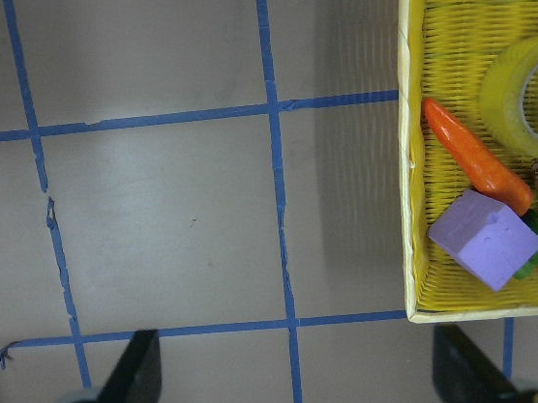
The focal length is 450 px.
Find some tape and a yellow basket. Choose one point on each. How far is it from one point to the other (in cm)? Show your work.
Tape: pixel (508, 75), depth: about 38.6 cm
Yellow basket: pixel (474, 0), depth: about 41.0 cm
Offset across the image: about 7.7 cm
Depth offset = 41.0 - 38.6 = 2.4 cm
Straight-line distance = sqrt(offset across the image^2 + depth offset^2) = sqrt(7.7^2 + 2.4^2) = 8.1 cm
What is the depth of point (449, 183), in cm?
44.4
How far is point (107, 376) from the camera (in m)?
0.52
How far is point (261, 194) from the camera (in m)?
0.47
